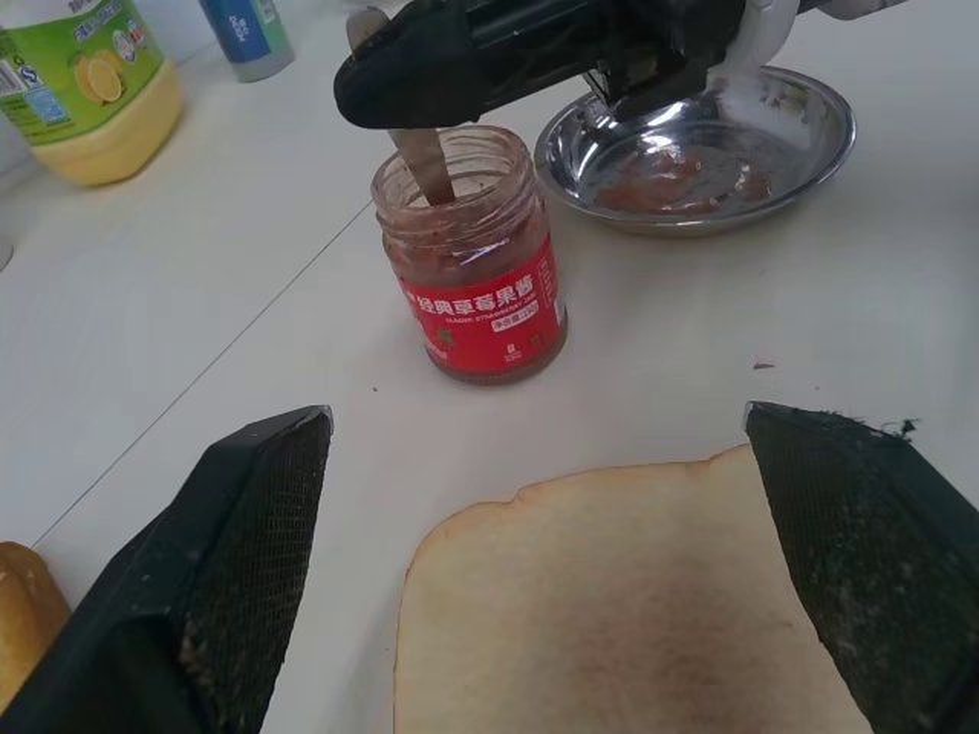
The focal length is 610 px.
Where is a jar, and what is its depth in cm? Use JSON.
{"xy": [470, 259], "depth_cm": 18.5}
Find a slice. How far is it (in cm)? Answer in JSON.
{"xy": [617, 600], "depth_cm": 15.5}
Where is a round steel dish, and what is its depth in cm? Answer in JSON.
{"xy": [709, 164], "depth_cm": 29.1}
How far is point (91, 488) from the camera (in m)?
0.241
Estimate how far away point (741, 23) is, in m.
0.150
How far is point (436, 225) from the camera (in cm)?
17.8
